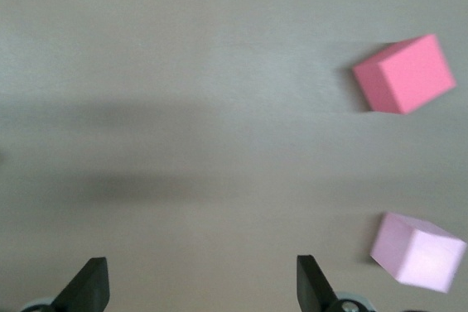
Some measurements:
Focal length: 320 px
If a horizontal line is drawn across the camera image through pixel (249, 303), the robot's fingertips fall above it.
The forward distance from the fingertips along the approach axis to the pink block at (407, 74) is 16.5 centimetres.
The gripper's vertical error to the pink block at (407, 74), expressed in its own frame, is 11.1 centimetres up.
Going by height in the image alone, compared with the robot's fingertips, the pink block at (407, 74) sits higher.
